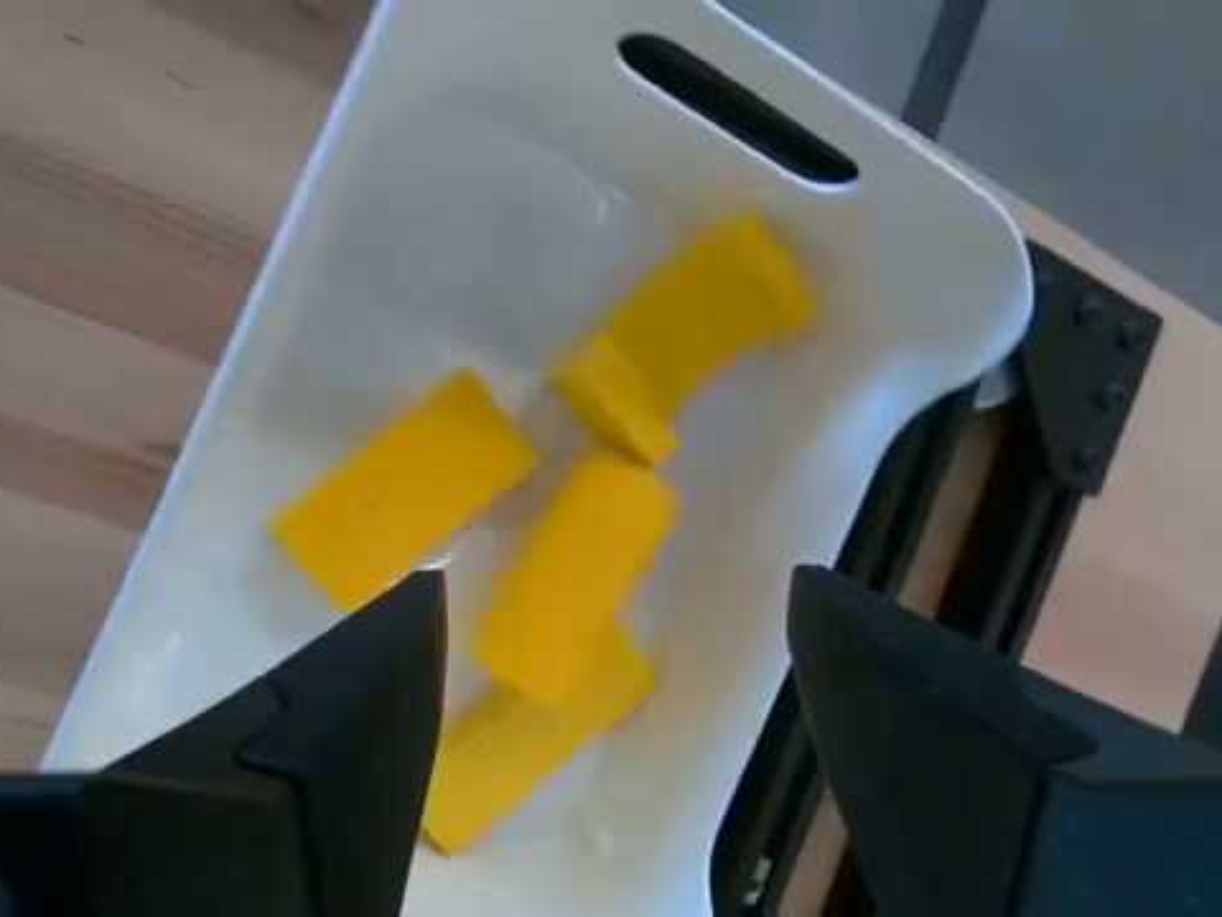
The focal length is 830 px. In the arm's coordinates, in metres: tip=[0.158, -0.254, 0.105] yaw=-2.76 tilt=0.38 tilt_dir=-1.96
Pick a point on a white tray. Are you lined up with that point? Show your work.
White tray: at (512, 174)
Going straight down, the gripper lands at: (480, 500)
Gap right in the picture ≈ 0.011 m
Gap up in the picture ≈ 0.083 m
Picture right, in the arm's axes = (cos(yaw), sin(yaw)) = (cos(-2.76), sin(-2.76)) = (-0.928, -0.372)
Picture up, in the arm's axes = (-sin(yaw), cos(yaw)) = (0.372, -0.928)
Move = gap right × picture right + gap up × picture up = 0.011 × (-0.928, -0.372) + 0.083 × (0.372, -0.928) = (0.021, -0.081) m
Goal = tip + move = (0.158, -0.254) + (0.021, -0.081) = (0.179, -0.335) m
Distance to move = √(0.021² + (-0.081)²) = 0.084 m
Lined up (within 0.02 m)? 0.084 ≥ 0.02, so no
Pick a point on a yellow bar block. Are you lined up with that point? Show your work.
Yellow bar block: at (449, 454)
Going straight down, the gripper lands at: (480, 500)
Gap right in the picture ≈ -0.007 m
Gap up in the picture ≈ 0.012 m
Picture right, in the arm's axes = (cos(yaw), sin(yaw)) = (cos(-2.76), sin(-2.76)) = (-0.928, -0.372)
Picture up, in the arm's axes = (-sin(yaw), cos(yaw)) = (0.372, -0.928)
Move = gap right × picture right + gap up × picture up = -0.007 × (-0.928, -0.372) + 0.012 × (0.372, -0.928) = (0.011, -0.009) m
Goal = tip + move = (0.158, -0.254) + (0.011, -0.009) = (0.169, -0.263) m
Distance to move = √(0.011² + (-0.009)²) = 0.014 m
Lined up (within 0.02 m)? 0.014 < 0.02, so yes
